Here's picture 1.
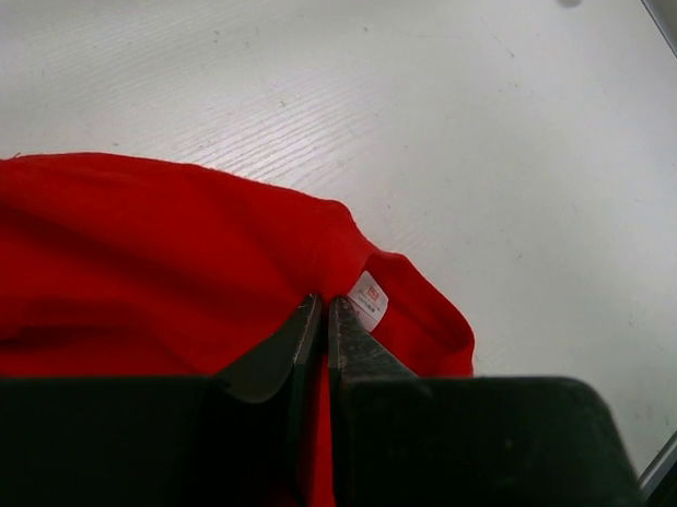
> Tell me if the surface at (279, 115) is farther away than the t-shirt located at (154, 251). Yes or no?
Yes.
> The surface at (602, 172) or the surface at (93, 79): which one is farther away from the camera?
The surface at (602, 172).
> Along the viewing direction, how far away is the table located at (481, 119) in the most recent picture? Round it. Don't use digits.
Thirty-one centimetres.
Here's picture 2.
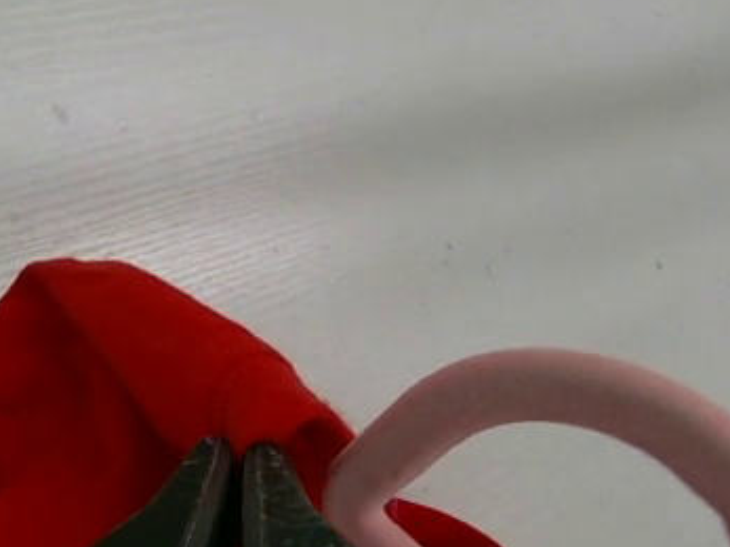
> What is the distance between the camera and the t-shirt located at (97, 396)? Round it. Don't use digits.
Twenty centimetres.
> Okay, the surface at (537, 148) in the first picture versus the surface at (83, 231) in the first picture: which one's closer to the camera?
The surface at (83, 231) in the first picture.
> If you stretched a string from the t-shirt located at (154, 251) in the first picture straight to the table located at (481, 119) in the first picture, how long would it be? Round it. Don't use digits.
Twenty-four centimetres.
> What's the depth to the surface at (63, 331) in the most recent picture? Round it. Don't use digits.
Twenty-one centimetres.
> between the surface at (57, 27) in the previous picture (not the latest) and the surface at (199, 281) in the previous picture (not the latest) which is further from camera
The surface at (57, 27) in the previous picture (not the latest).
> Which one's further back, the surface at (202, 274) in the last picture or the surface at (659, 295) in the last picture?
The surface at (659, 295) in the last picture.
